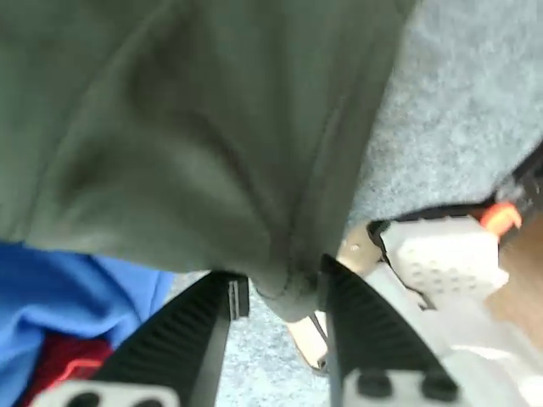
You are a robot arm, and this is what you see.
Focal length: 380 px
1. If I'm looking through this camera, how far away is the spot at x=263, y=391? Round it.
25 cm
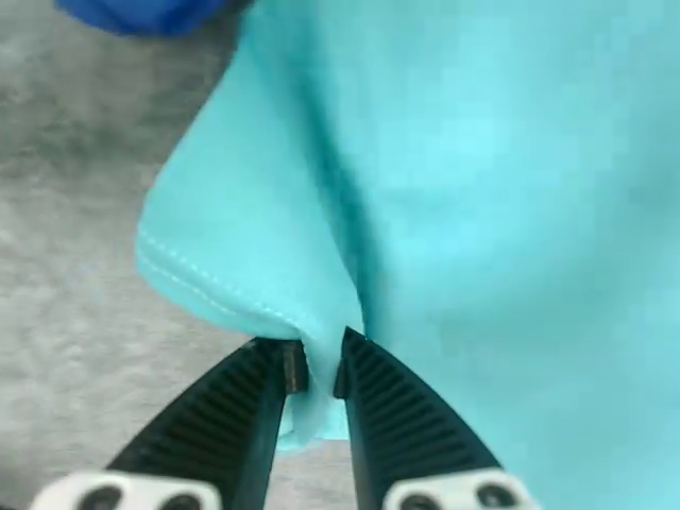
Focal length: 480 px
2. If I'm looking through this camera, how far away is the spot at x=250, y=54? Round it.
12 cm
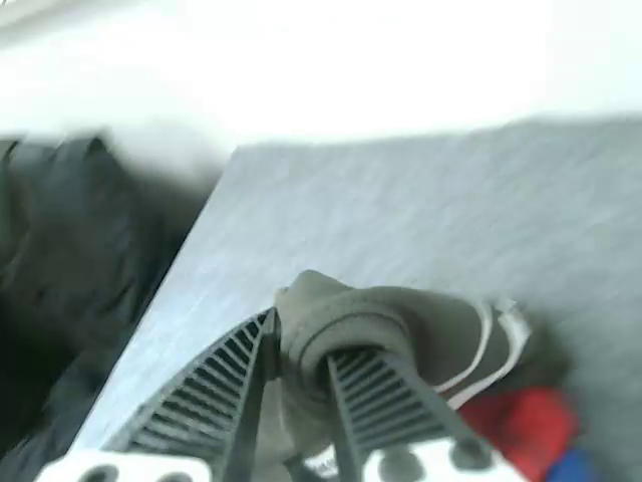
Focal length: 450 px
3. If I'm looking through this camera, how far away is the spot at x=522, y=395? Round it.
28 cm
